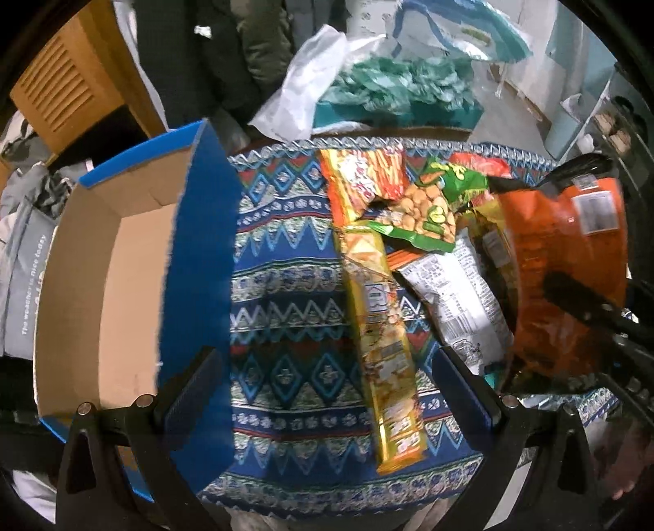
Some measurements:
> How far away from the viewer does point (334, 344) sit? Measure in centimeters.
approximately 20.7 cm
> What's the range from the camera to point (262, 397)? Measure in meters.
approximately 0.194 m
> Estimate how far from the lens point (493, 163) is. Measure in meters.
approximately 0.236 m
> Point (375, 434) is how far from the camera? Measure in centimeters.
approximately 16.1 cm
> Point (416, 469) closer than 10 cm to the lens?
no
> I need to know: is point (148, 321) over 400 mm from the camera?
no
